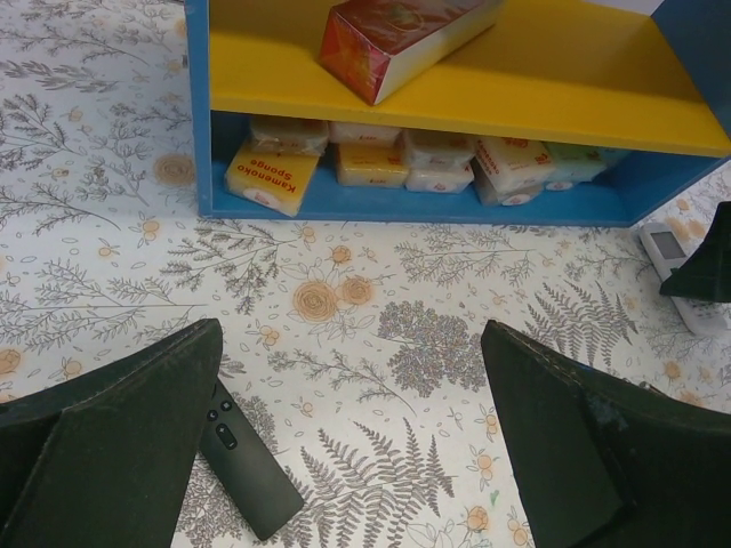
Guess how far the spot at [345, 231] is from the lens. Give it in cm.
It's 43.9 cm away.

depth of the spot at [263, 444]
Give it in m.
Looks like 0.323 m.

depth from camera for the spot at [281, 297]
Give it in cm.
Looks like 39.1 cm.

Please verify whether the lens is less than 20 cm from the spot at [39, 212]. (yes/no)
no

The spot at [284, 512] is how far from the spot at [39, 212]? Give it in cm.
That's roughly 30.9 cm.

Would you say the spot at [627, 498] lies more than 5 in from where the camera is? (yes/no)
no

